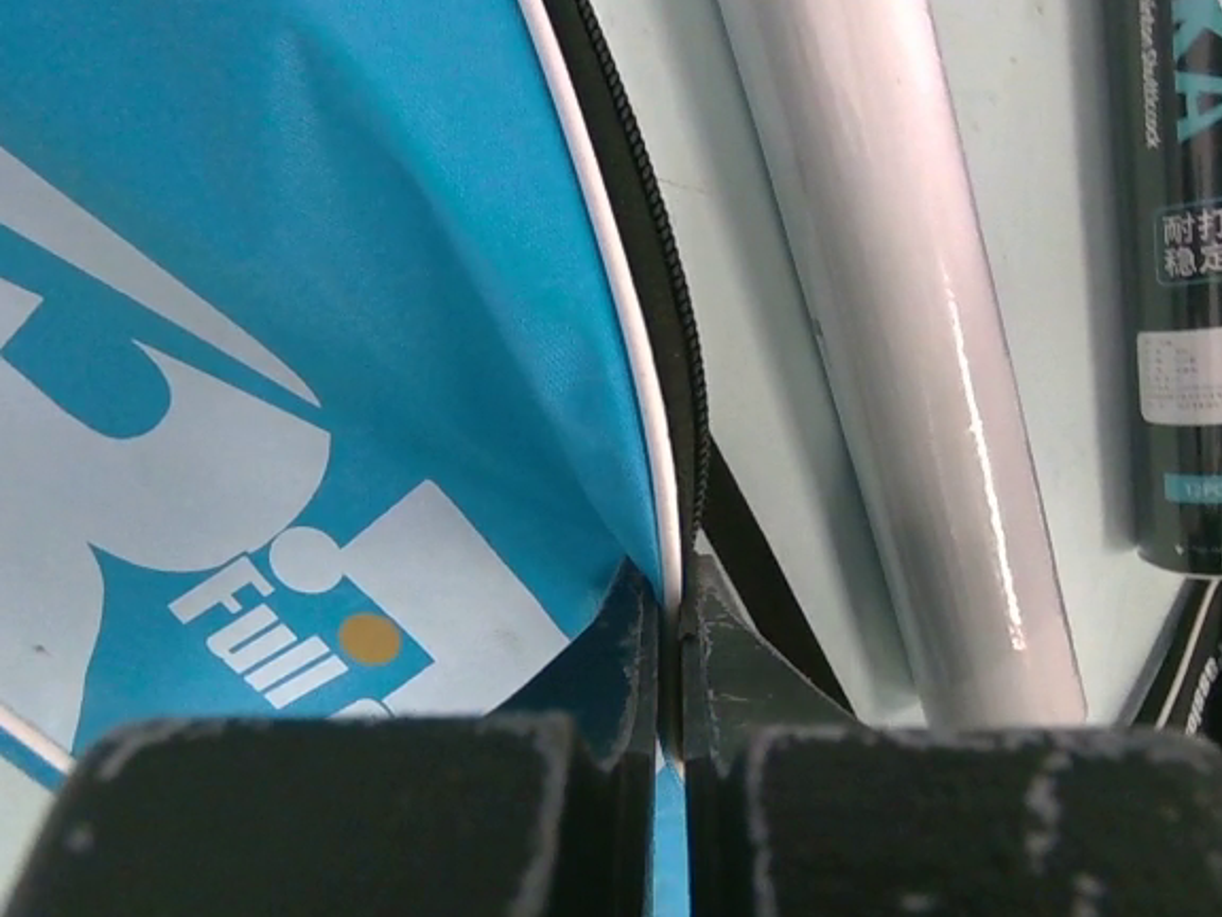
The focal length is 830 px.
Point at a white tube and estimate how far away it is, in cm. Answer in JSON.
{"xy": [832, 28], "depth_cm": 25.5}
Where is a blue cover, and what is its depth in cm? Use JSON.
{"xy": [393, 228], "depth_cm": 16.3}
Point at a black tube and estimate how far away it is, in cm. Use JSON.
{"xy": [1195, 18], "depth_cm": 33.7}
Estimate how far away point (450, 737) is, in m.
0.03
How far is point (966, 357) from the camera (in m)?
0.29
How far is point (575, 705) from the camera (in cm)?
8.1
